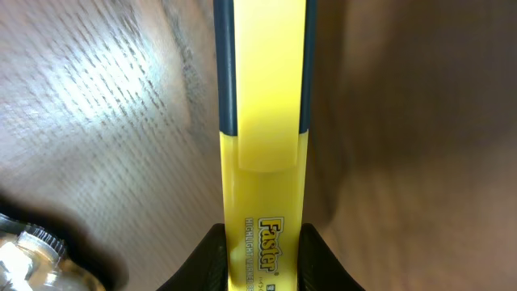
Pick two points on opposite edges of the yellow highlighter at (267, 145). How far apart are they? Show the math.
Actual size ~ 2.3 cm
Endpoints: (220, 145), (306, 145)
Size in pixels = 306 - 220 = 86 px
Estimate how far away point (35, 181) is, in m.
0.116
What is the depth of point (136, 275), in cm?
14.3
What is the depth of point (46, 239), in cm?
11.9
